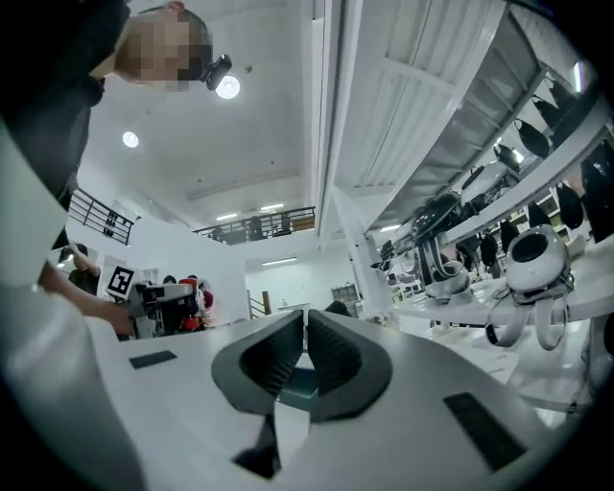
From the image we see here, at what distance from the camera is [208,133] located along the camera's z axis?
10.543 ft

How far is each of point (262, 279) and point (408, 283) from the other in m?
5.520

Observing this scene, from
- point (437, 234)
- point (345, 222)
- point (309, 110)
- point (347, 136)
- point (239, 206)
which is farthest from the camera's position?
point (239, 206)

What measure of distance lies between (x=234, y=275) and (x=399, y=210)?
2.698m

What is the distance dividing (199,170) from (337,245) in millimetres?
5847

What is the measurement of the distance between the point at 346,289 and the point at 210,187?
6.604 m

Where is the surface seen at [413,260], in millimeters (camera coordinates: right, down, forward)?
(662, 111, 789)

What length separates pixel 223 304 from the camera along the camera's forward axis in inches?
89.46

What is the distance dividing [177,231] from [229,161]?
120.92 inches

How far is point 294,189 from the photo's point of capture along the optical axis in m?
6.433

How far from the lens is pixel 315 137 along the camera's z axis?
3.439 m

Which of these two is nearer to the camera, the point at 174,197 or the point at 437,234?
the point at 437,234

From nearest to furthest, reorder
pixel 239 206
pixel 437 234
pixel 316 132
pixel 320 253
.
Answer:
pixel 437 234, pixel 316 132, pixel 320 253, pixel 239 206

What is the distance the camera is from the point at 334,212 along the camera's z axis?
2.688m

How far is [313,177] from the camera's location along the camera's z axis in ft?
16.442

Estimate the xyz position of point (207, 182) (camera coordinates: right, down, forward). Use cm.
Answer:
(-394.1, -236.9, 486.0)

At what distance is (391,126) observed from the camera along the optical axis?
1.312m

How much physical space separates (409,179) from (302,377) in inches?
43.84

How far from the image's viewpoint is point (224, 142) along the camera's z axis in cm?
364.6

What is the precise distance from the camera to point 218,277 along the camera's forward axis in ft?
8.004

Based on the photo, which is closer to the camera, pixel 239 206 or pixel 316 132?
pixel 316 132

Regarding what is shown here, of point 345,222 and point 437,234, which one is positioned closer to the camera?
point 437,234

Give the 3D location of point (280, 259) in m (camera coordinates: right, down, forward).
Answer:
(-0.978, 0.607, 5.192)
